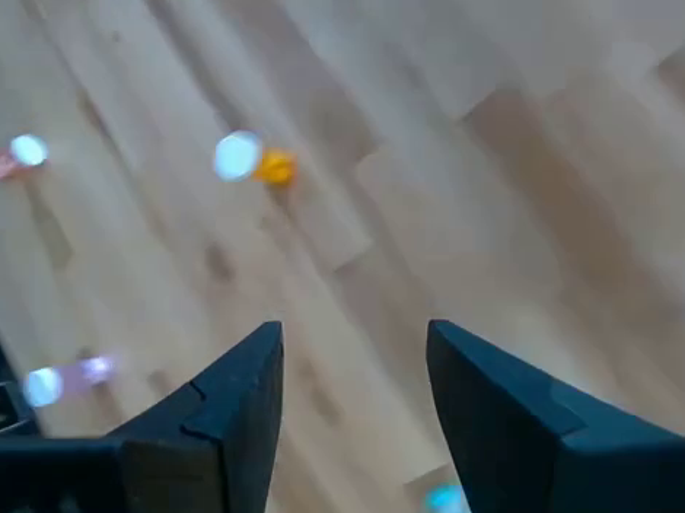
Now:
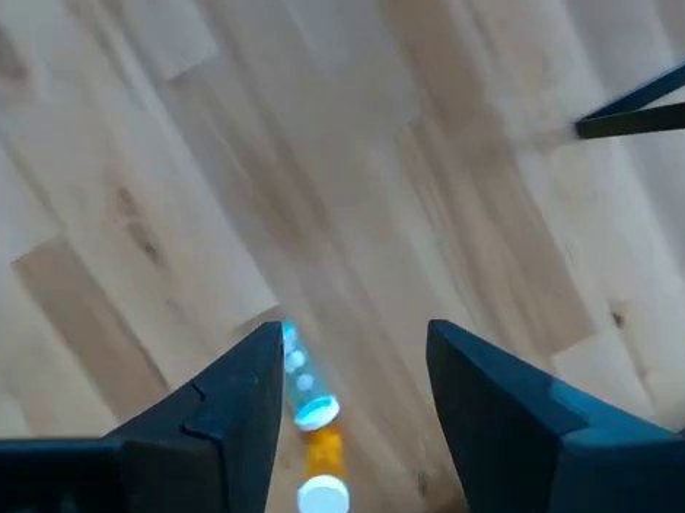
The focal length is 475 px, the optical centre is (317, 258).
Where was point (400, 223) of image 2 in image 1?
hidden
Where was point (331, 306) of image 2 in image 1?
hidden
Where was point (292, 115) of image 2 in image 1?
[440, 291]
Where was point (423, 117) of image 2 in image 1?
[572, 283]
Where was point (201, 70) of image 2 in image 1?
[359, 260]
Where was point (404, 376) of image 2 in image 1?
out of view
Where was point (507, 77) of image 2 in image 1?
[664, 236]
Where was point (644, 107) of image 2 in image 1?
out of view
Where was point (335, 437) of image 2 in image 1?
out of view
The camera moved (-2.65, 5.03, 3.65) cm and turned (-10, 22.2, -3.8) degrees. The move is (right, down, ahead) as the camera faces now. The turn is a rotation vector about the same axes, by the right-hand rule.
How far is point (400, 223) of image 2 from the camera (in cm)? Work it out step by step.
Match in image 1: hidden, so can't triangulate
Depth by eye ~ 28.2 cm
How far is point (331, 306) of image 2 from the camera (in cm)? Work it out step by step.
Match in image 1: hidden, so can't triangulate
Depth by eye ~ 29.2 cm
